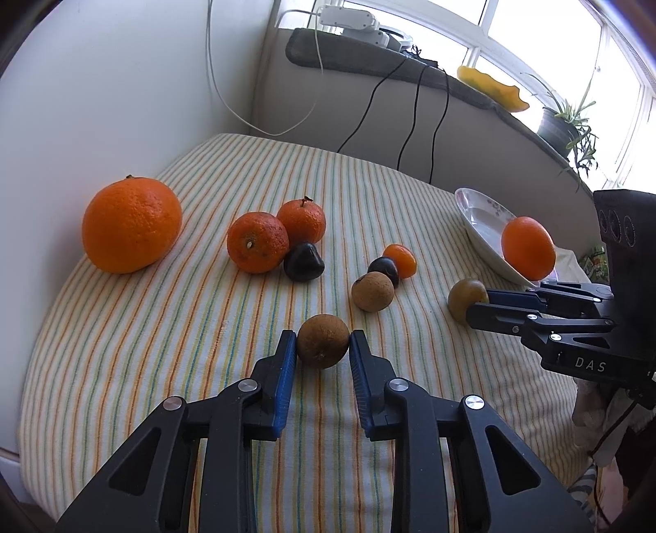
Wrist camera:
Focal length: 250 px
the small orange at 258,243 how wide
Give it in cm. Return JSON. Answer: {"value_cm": 3.7}
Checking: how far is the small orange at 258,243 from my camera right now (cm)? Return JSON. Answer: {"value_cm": 14.2}
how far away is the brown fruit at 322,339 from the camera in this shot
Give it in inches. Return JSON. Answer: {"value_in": 4.3}
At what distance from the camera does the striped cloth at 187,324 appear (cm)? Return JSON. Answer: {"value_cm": 12.2}
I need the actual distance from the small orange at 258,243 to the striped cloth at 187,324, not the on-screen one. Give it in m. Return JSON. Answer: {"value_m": 0.062}
